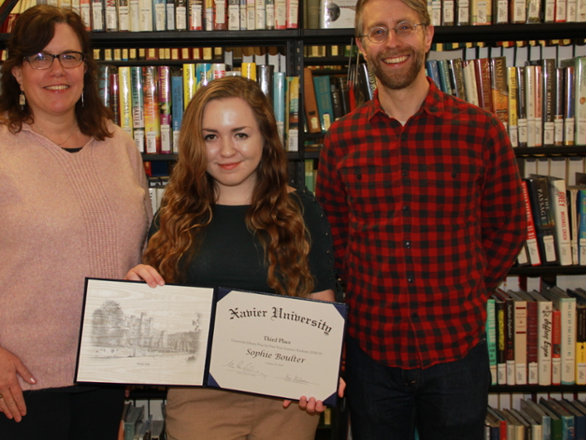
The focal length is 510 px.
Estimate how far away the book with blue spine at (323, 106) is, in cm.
240.6
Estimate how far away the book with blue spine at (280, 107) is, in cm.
232.2
